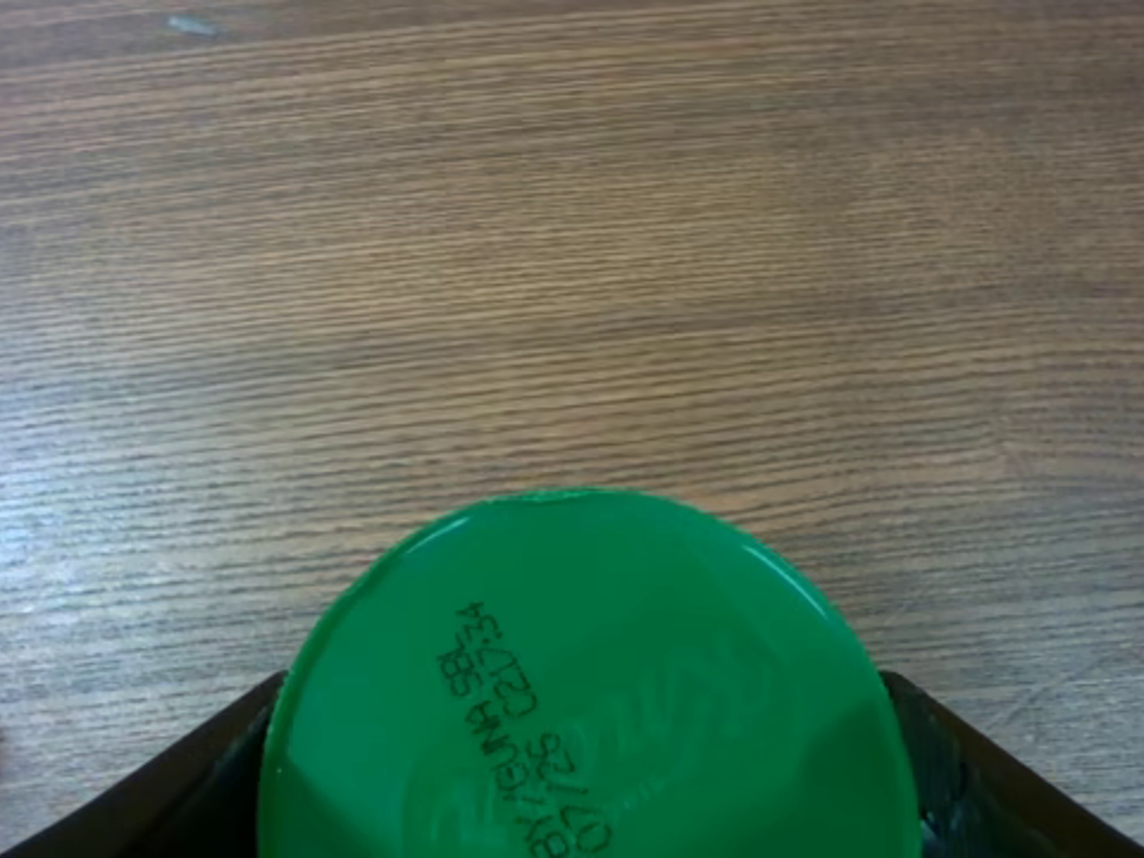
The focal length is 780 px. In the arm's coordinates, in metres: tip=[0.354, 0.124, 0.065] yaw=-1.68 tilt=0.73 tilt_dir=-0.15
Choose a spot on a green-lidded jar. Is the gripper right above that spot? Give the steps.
Green-lidded jar: at (585, 687)
Where the gripper would land: (589, 710)
Gap right in the image ≈ -0.001 m
Gap up in the image ≈ 0.004 m
Image right, in the arm's axes = (cos(yaw), sin(yaw)) = (cos(-1.68), sin(-1.68)) = (-0.109, -0.994)
Image up, in the arm's axes = (-sin(yaw), cos(yaw)) = (0.994, -0.109)
Move = gap right × image right + gap up × image up = -0.001 × (-0.109, -0.994) + 0.004 × (0.994, -0.109) = (0.004, 0.001) m
Goal = tip + move = (0.354, 0.124) + (0.004, 0.001) = (0.358, 0.125) m
Length of the move = √(0.004² + 0.001²) = 0.004 m
Lined up (within 0.02 m)? 0.004 < 0.02, so yes
